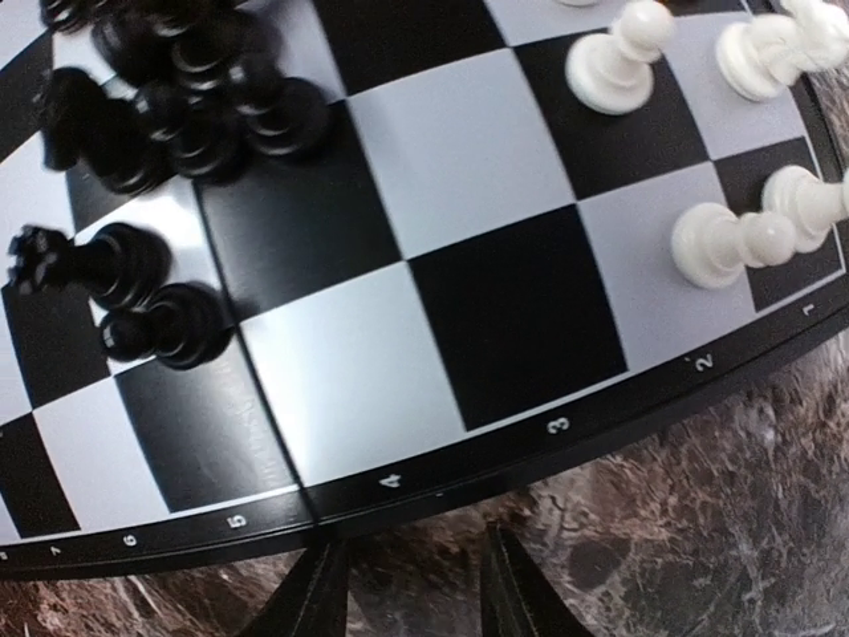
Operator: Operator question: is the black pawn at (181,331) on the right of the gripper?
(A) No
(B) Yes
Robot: A
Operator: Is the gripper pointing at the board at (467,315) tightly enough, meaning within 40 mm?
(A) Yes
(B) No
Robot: B
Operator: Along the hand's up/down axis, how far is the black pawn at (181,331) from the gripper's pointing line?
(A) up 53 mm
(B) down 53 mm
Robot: A
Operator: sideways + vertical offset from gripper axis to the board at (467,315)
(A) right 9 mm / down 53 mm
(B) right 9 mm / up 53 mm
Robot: B
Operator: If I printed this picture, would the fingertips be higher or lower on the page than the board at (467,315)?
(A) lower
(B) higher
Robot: A
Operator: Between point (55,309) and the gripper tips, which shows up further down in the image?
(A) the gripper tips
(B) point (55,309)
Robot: A
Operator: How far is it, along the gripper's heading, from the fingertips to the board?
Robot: 12 mm
